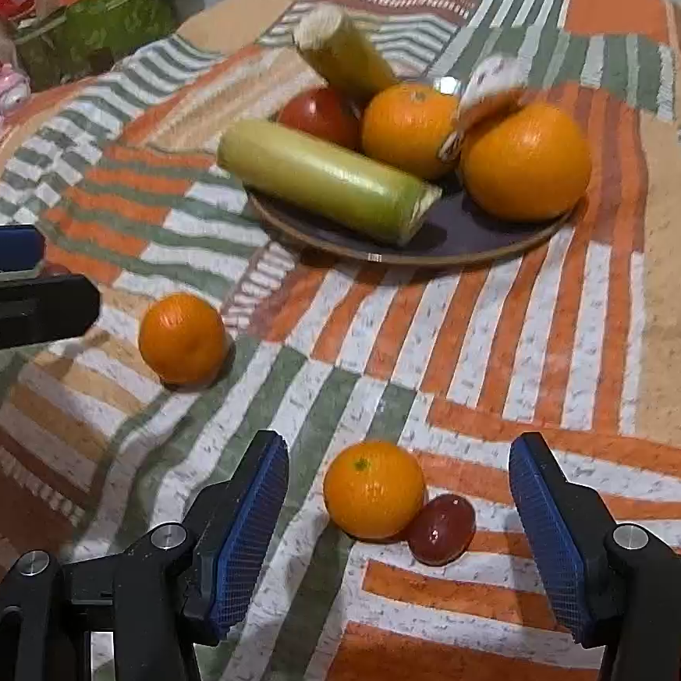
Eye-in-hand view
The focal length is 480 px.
**Looking from the camera, should the label 'the dark small fruit at 438,537 is on the right of the red fruit at 324,114' be rejected?**
no

**To centre the dark round plate at 455,233 in the frame, would a left or right pan of the camera help?**
right

**If someone wrongly assumed the dark small fruit at 438,537 and the red fruit at 324,114 were equally far from the camera, would they underestimate or overestimate how big the red fruit at 324,114 is compared with the dark small fruit at 438,537?**
underestimate

**Would an on-camera flash light the red fruit at 324,114 more strongly than the dark small fruit at 438,537?**
no

